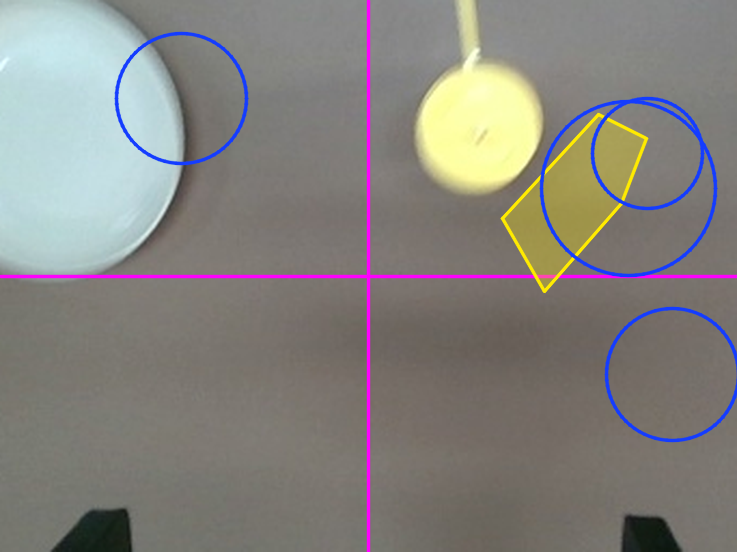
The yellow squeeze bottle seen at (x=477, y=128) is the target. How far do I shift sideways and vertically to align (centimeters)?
3.3cm to the right; 8.2cm up.
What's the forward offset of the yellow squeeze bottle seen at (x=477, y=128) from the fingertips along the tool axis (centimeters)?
26.4cm.
